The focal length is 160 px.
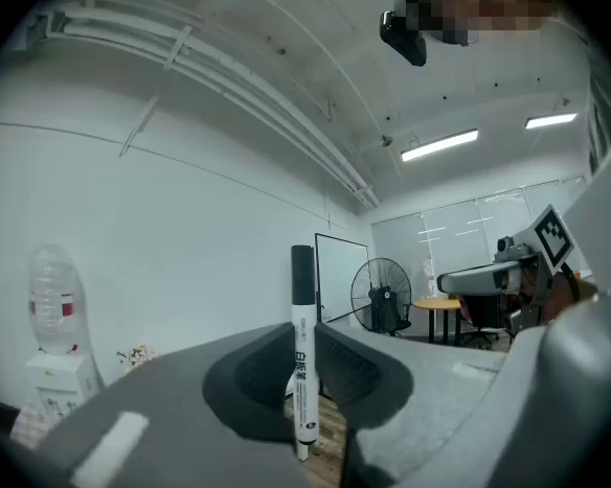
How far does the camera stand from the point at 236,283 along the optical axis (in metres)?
1.12

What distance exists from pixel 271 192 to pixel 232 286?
38.87 inches

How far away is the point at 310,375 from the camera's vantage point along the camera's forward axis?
3.78 inches

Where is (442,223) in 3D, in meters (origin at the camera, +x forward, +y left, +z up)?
(2.264, -2.384, 0.364)

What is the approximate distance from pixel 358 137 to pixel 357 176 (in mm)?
980

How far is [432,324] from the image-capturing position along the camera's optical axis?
5.937 feet

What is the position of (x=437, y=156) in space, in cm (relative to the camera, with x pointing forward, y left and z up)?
(225.2, -250.5, 165.3)

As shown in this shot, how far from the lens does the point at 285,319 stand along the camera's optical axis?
1406 mm

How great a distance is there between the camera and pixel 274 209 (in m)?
1.55

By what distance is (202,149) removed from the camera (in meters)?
1.04

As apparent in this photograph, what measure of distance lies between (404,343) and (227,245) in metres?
1.24

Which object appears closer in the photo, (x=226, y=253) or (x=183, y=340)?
(x=183, y=340)

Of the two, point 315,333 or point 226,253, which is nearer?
point 315,333

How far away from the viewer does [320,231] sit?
2105 mm

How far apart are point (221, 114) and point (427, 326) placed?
4256 millimetres

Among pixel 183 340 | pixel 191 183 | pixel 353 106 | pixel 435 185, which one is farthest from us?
pixel 435 185

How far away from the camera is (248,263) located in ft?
4.04

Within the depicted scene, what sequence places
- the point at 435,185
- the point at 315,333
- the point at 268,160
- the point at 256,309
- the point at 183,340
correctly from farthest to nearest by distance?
the point at 435,185 → the point at 268,160 → the point at 256,309 → the point at 183,340 → the point at 315,333

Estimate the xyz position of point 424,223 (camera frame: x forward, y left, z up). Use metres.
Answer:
(2.457, -2.133, 0.375)

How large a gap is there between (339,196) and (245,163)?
6.047 feet

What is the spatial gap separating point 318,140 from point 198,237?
1467mm

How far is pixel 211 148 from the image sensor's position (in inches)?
43.50

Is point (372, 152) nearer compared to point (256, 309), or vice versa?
point (256, 309)
